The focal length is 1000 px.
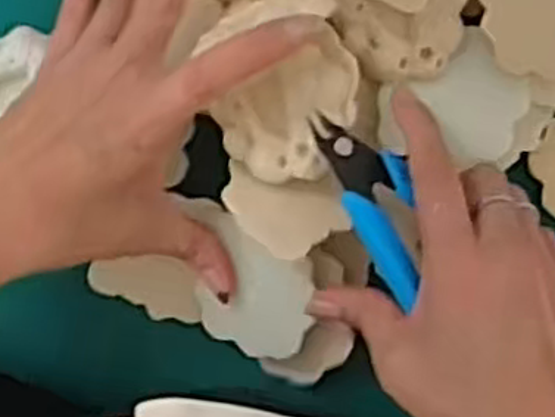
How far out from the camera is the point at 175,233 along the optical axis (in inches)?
16.81

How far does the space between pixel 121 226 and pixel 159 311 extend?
64 mm

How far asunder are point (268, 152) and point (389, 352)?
9.5 centimetres

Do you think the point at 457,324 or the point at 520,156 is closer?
the point at 457,324

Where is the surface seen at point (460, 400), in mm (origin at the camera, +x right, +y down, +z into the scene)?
(69, 72, 378)

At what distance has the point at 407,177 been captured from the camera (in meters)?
0.402

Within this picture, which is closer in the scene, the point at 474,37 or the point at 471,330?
the point at 471,330

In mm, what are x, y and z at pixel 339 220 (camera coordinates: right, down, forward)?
(26, 5, 415)

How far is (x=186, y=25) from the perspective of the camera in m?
0.428

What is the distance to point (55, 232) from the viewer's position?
393 millimetres

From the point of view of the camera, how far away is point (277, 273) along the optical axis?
1.424 feet

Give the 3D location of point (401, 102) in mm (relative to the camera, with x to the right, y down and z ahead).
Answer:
(50, -43, 404)

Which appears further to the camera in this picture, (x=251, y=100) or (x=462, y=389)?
(x=251, y=100)

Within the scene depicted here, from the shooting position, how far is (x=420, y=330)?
386 mm

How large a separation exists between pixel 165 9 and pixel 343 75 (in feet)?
0.249

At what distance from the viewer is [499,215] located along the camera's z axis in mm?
396

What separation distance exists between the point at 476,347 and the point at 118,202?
0.151 meters

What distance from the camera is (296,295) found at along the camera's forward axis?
0.431 m

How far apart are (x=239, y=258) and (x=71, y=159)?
0.089m

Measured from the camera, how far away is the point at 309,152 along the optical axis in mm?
407

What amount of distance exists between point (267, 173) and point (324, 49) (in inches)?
2.21
